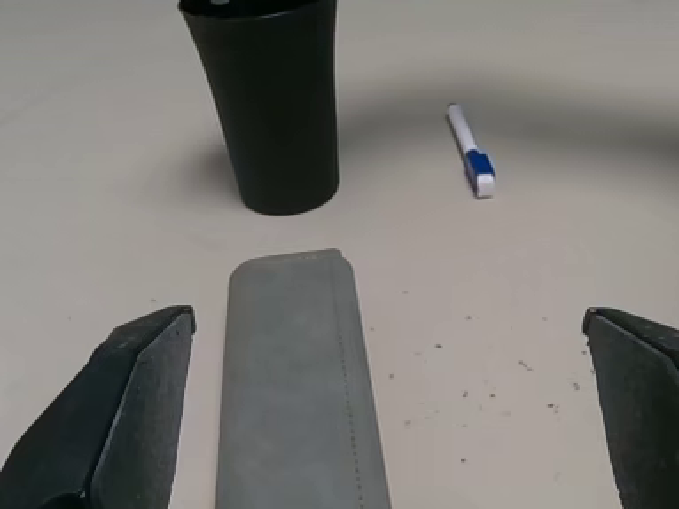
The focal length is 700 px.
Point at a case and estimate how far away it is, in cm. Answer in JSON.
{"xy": [300, 414], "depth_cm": 24.7}
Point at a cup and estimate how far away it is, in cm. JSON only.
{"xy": [265, 91], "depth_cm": 34.5}
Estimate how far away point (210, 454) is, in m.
0.269
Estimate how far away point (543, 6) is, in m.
0.633
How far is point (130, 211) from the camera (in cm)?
42.3
